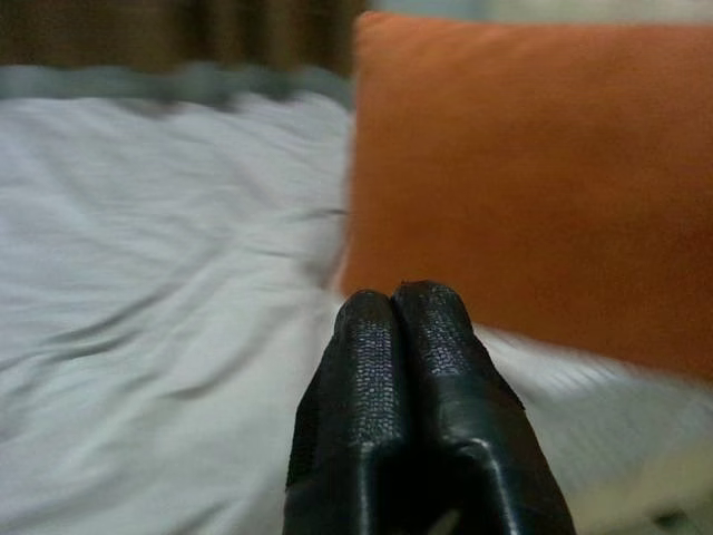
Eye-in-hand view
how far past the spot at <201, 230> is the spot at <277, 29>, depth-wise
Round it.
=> 48 cm
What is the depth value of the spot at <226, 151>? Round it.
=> 82 cm
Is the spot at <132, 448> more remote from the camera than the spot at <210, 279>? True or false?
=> False
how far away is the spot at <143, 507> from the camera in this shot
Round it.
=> 32 cm
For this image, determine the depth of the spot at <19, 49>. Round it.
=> 86 cm
